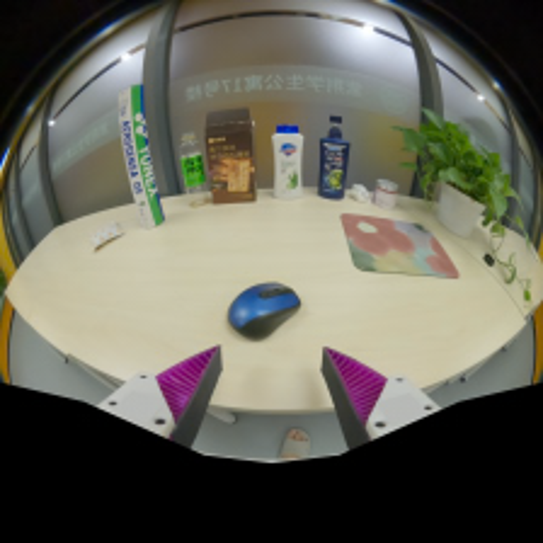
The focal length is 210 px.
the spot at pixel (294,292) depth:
27.1 centimetres.
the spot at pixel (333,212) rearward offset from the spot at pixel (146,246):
8.2 centimetres.
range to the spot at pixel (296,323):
25.8 centimetres.
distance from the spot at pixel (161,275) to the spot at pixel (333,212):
40.5 centimetres.
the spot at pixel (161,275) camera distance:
33.2 centimetres.
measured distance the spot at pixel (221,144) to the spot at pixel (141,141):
19.7 centimetres.
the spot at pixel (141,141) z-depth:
33.8 centimetres.
